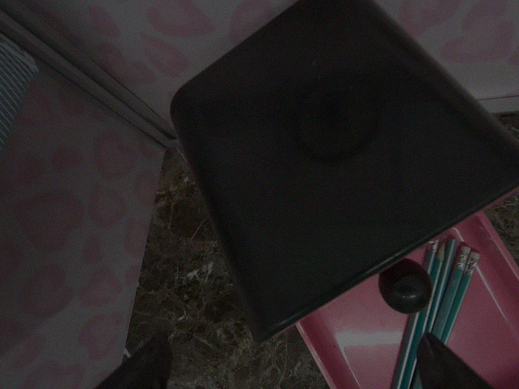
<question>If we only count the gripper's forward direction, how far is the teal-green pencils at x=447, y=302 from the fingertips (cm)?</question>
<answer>10.2 centimetres</answer>
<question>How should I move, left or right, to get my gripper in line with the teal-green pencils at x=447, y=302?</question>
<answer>right</answer>
